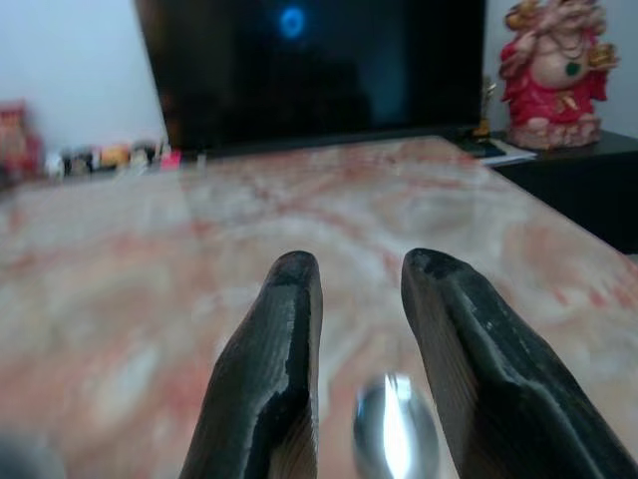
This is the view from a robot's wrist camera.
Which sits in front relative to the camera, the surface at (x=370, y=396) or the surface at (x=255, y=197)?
The surface at (x=370, y=396) is nearer.
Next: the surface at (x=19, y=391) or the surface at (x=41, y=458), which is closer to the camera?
The nearer one is the surface at (x=41, y=458).
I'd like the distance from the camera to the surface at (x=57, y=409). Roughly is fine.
Maybe 0.25 m.
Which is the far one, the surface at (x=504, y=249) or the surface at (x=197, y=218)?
Probably the surface at (x=197, y=218).
